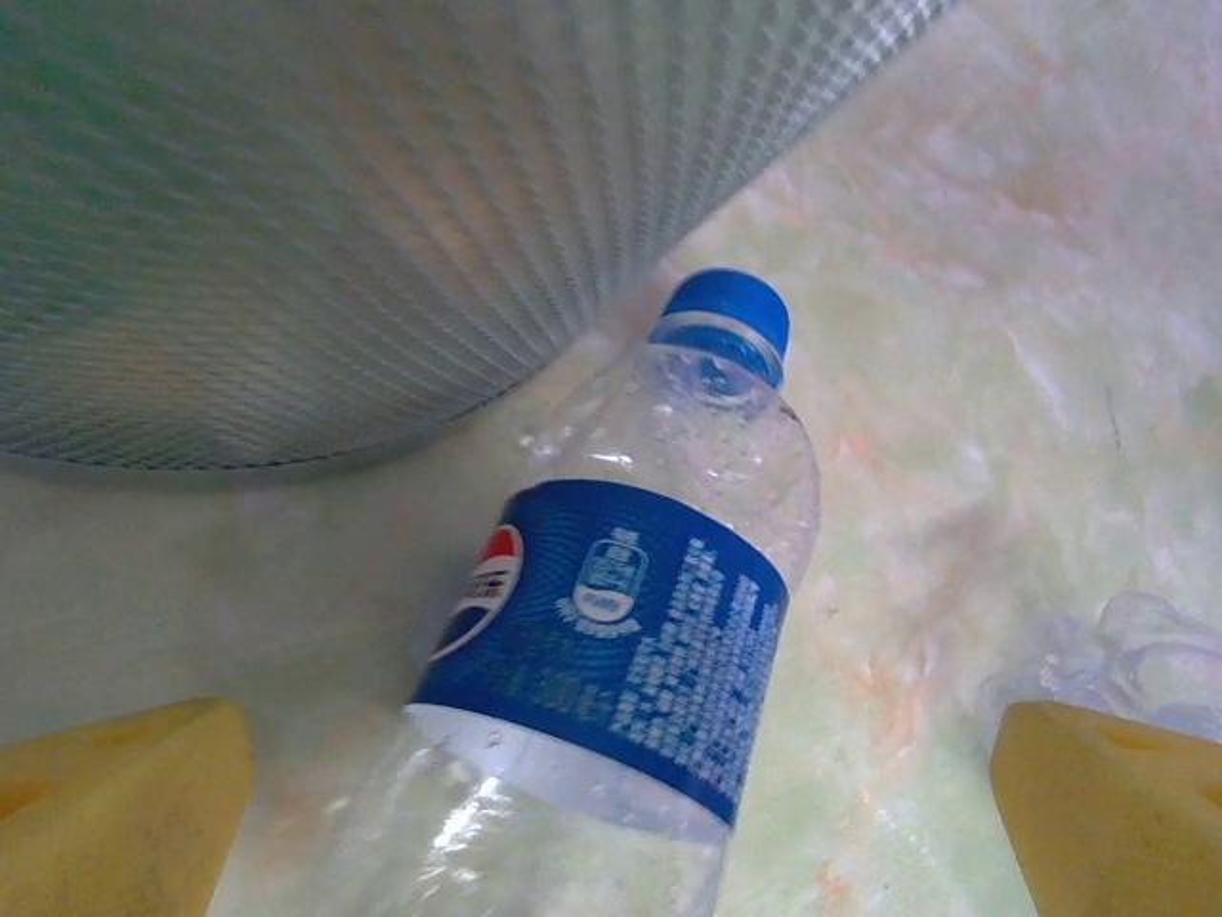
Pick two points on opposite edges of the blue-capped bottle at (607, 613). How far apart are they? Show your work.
Physical size ~ 5.1 cm
Edge pixels: (472, 576), (772, 659)
Size in the image = sqrt((772 - 472)**2 + (659 - 576)**2) = 311 px
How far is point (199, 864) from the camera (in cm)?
8.4
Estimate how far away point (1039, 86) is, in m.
0.337
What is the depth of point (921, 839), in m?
0.188
